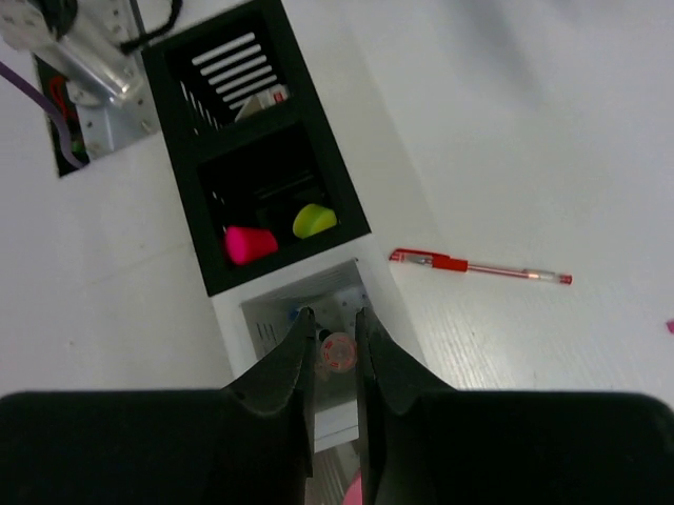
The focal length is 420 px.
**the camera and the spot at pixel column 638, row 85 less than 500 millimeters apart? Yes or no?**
yes

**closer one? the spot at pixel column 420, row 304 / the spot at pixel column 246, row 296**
the spot at pixel column 246, row 296

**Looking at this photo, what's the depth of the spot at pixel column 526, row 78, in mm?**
approximately 378 millimeters

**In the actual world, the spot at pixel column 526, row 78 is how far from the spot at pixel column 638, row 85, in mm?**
approximately 95 millimeters

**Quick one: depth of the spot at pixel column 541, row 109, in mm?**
approximately 370 millimeters

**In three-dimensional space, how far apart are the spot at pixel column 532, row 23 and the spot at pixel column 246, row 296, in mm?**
approximately 367 millimeters

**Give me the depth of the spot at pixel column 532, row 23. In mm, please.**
approximately 387 millimeters

